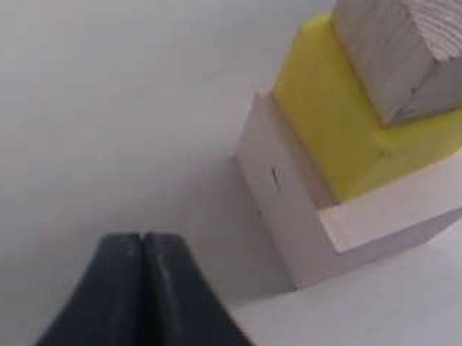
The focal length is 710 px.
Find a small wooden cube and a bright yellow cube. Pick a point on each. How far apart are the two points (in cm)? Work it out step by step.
Small wooden cube: at (449, 9), depth ~ 22.3 cm
Bright yellow cube: at (362, 154), depth ~ 26.9 cm
Gap across the image ~ 5.0 cm
Depth gap = 26.9 - 22.3 = 4.6 cm
Total distance = sqrt(gap across the image**2 + depth gap**2) = sqrt(5.0**2 + 4.6**2) = 6.8 cm
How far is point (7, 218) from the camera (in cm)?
38.3
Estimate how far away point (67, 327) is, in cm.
8.6
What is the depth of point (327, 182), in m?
0.31
